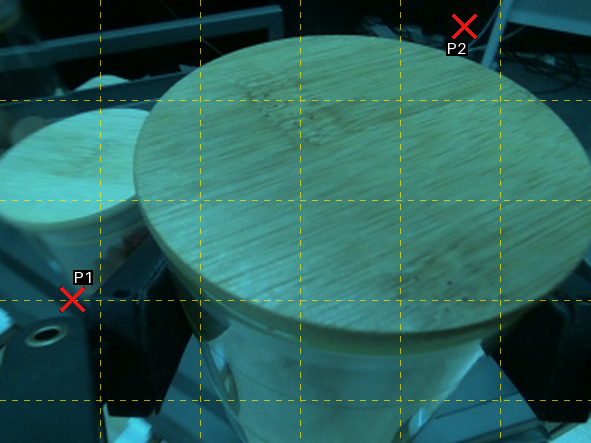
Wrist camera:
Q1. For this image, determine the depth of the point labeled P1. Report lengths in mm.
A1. 208 mm.

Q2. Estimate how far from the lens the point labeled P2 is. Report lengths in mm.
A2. Its depth is about 1730 mm.

